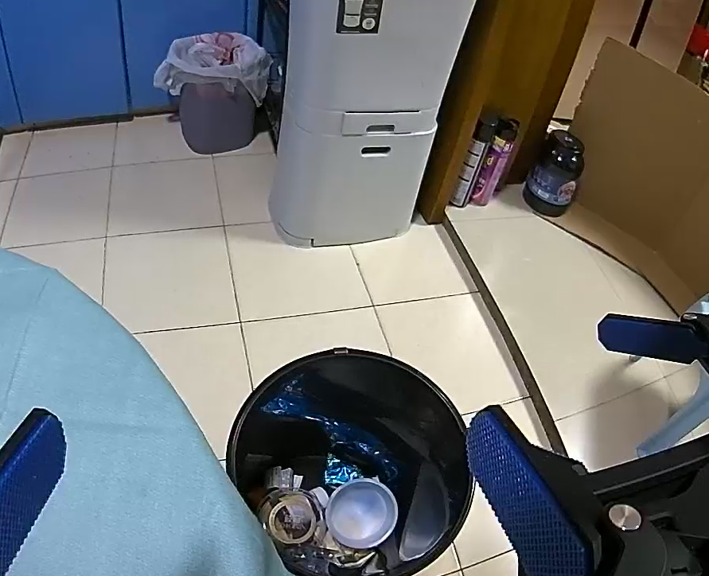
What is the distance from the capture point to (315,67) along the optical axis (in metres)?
0.854

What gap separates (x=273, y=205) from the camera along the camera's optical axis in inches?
47.72

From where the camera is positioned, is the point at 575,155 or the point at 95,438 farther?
the point at 575,155

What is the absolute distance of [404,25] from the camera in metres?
0.803

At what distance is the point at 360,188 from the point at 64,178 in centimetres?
83.7

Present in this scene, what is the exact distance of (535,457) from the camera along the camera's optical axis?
9.3 centimetres

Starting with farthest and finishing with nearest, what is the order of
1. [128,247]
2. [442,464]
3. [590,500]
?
[128,247]
[442,464]
[590,500]

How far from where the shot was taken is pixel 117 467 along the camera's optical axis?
22.2cm

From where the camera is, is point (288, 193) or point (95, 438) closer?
point (95, 438)

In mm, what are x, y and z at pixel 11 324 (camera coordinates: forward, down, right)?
(257, 25, -217)

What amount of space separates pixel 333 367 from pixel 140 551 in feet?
0.983

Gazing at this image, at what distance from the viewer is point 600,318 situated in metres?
1.182

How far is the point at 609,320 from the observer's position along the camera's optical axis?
0.717 feet

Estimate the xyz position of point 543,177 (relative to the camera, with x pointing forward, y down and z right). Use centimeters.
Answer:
(133.3, -31.4, 56.1)

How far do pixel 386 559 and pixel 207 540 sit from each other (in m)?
0.421

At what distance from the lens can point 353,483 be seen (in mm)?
565

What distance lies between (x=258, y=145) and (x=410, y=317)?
2.360 feet

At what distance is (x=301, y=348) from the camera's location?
1.004 m

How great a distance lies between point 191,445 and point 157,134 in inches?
54.40

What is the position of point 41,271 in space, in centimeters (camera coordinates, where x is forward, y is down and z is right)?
(29.1, -1.1, -21.5)

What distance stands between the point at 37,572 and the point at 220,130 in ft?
4.286

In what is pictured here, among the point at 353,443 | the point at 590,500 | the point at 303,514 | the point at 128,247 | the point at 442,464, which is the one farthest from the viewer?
the point at 128,247

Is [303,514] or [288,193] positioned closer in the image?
[303,514]
